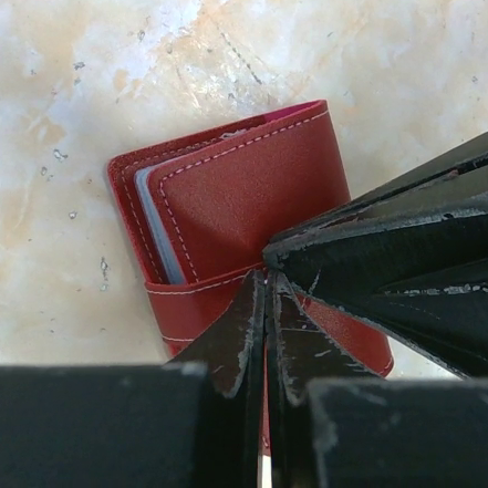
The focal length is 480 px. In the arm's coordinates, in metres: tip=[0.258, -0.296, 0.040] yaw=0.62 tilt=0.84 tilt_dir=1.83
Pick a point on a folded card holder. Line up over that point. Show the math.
Folded card holder: at (234, 194)
Where the gripper would land: (235, 266)
Error right in the picture ≈ -0.009 m
Error up in the picture ≈ 0.027 m
Picture right, in the arm's axes = (cos(yaw), sin(yaw)) = (cos(0.62), sin(0.62)) = (0.814, 0.581)
Picture up, in the arm's axes = (-sin(yaw), cos(yaw)) = (-0.581, 0.814)
Move = error right × picture right + error up × picture up = -0.009 × (0.814, 0.581) + 0.027 × (-0.581, 0.814) = (-0.023, 0.017) m
New position = tip + move = (0.258, -0.296) + (-0.023, 0.017) = (0.235, -0.279) m
Length of the move = √((-0.023)² + 0.017²) = 0.029 m
Already lined up (within 0.02 m)? 0.029 ≥ 0.02, so no
